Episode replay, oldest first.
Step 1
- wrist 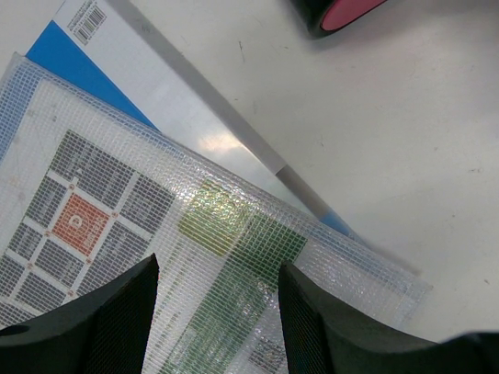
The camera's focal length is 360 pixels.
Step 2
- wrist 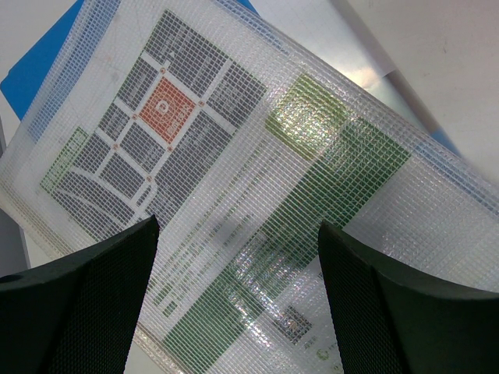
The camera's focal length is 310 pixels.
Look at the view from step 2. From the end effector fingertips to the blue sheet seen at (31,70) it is 22.2 centimetres.
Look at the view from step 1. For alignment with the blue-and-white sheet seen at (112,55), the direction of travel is left.
